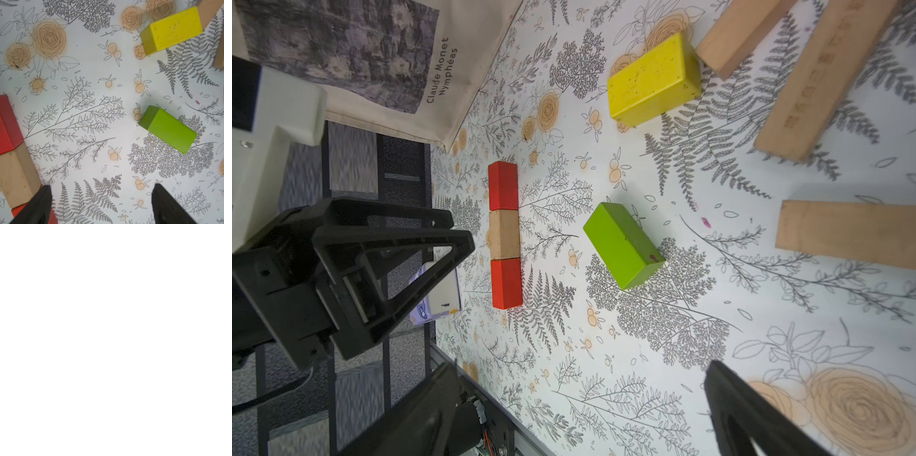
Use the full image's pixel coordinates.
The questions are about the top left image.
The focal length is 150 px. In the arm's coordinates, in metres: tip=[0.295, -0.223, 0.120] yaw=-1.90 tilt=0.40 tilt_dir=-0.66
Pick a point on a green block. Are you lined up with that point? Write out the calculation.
Green block: pixel (168, 129)
Going straight down, the gripper lands at: (89, 140)
Gap right in the picture ≈ 0.094 m
Gap up in the picture ≈ 0.018 m
Picture right, in the arm's axes = (cos(yaw), sin(yaw)) = (cos(-1.90), sin(-1.90)) = (-0.323, -0.946)
Picture up, in the arm's axes = (-sin(yaw), cos(yaw)) = (0.946, -0.323)
Move = gap right × picture right + gap up × picture up = 0.094 × (-0.323, -0.946) + 0.018 × (0.946, -0.323) = (-0.013, -0.095) m
Goal = tip + move = (0.295, -0.223) + (-0.013, -0.095) = (0.282, -0.318) m
Distance to move = √((-0.013)² + (-0.095)²) = 0.096 m
Lined up (within 0.02 m)? 0.096 ≥ 0.02, so no
